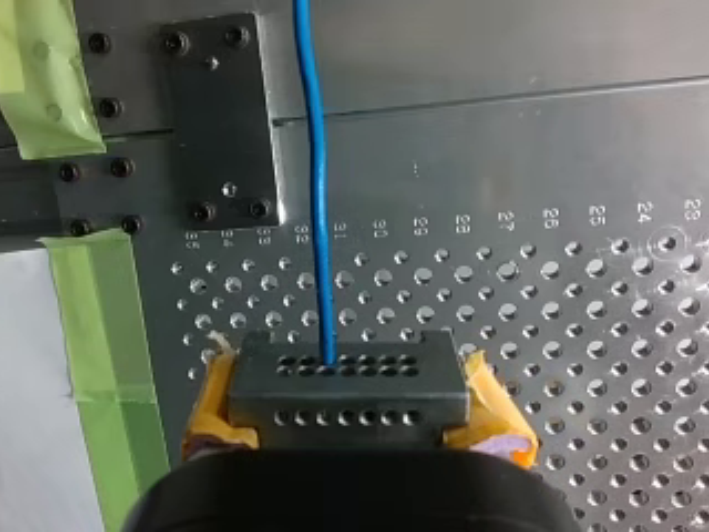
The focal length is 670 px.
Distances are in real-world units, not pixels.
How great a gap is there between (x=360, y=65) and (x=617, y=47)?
0.11 meters

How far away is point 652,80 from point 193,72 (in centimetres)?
20.7

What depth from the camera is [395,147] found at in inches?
12.51

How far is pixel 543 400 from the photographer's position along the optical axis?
33.5 centimetres

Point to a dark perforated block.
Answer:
(351, 411)

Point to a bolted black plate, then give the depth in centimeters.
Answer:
(224, 118), 32.4 centimeters

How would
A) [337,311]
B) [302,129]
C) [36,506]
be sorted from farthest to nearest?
[36,506], [337,311], [302,129]

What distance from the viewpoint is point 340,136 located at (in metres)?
0.32

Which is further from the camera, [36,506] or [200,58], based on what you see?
[36,506]

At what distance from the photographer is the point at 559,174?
308mm

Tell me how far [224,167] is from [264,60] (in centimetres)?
5.4

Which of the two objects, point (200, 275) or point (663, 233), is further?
point (200, 275)

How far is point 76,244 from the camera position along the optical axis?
14.05 inches

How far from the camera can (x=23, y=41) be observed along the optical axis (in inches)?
13.06

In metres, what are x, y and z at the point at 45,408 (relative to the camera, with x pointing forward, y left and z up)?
(0.388, 0.183, -0.084)

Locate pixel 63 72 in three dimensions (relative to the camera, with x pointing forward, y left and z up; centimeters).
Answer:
(33.3, 14.5, 9.7)

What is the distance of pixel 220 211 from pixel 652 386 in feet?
0.75

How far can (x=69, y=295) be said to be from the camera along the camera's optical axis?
1.202ft

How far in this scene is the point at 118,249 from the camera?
1.163 feet
